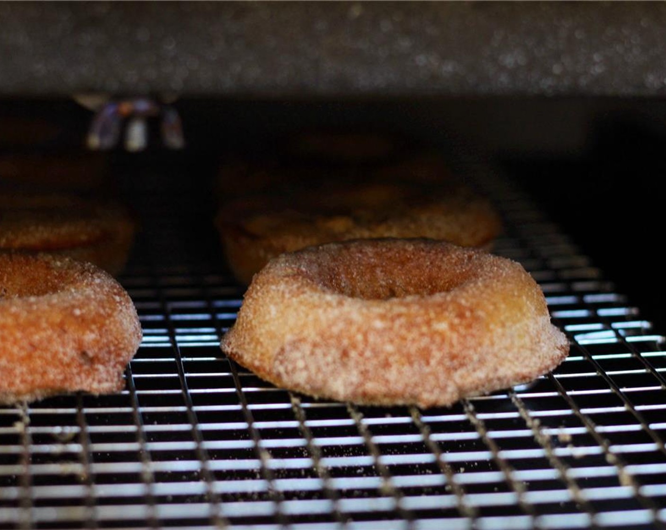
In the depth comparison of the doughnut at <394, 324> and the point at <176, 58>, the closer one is the point at <176, 58>.
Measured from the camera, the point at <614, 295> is 418 millimetres away.
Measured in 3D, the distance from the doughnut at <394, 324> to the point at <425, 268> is 45 millimetres.
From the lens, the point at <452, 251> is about 383 millimetres away.
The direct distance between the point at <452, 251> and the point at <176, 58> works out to 115 millimetres.
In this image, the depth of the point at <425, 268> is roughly 382 millimetres.
